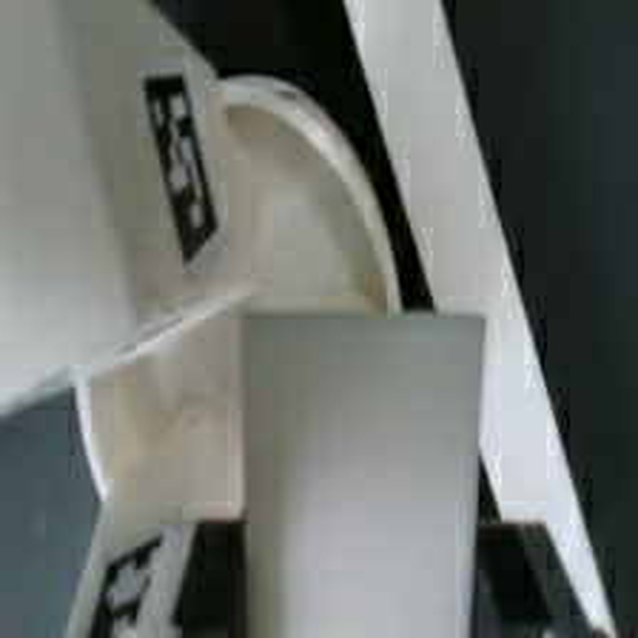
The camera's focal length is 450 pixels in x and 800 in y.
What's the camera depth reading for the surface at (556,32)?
Approximately 13.7 cm.
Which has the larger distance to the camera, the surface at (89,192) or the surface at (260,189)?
That's the surface at (260,189).
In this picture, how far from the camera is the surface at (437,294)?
12.4 cm or so.
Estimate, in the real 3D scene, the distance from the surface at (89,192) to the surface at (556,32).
About 13.2 cm, straight-line.
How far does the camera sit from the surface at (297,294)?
The surface at (297,294) sits about 14.7 cm away.
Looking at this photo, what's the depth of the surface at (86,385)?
About 14.1 cm from the camera.
